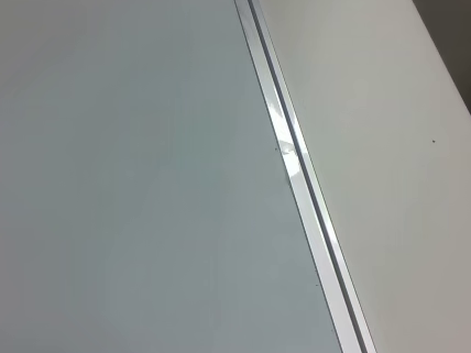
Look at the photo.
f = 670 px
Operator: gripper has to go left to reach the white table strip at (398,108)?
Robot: No.
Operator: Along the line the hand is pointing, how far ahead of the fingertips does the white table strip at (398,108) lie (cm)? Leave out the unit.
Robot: 33.7
